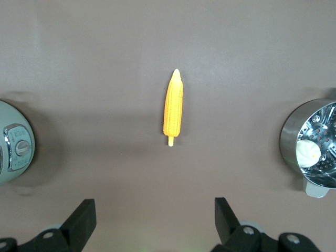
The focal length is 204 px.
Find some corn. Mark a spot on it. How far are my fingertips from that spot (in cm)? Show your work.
Where the fingertips would meet: pixel (155, 201), depth ≈ 16.4 cm
Corn: pixel (173, 107), depth ≈ 53.3 cm
Forward = object depth - fingertip depth = 53.3 - 16.4 = 36.9 cm
Right of the fingertips ≈ 2.3 cm
Down from the fingertips ≈ -10.9 cm
Straight-line distance = √(forward² + right² + down²) = √(36.9² + 2.3² + (-10.9)²) = 38.5 cm
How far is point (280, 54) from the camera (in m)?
0.540
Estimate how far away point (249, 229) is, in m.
0.103
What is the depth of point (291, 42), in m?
0.534
